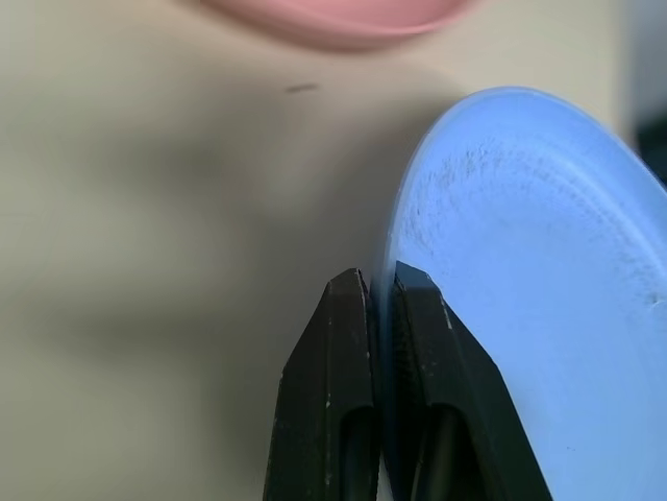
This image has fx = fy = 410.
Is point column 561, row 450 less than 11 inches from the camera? Yes.
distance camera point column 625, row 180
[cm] 19 centimetres.
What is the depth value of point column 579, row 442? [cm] 14 centimetres.
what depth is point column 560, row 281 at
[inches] 6 inches.
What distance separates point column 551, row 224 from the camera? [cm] 17 centimetres.
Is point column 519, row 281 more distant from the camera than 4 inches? Yes.
